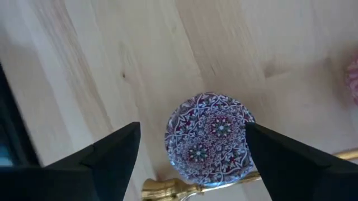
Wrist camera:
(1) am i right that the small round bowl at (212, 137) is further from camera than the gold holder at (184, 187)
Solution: No.
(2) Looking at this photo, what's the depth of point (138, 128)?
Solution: 10.3 cm.
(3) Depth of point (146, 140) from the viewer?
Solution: 16.5 cm.
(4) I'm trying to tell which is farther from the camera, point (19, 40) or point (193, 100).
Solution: Point (19, 40).
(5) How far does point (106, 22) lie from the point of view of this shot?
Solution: 16.0 cm.
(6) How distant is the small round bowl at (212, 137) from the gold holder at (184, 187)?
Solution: 5.3 cm.
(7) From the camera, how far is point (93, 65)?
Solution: 16.7 cm.
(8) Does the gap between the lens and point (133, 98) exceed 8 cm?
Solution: Yes.
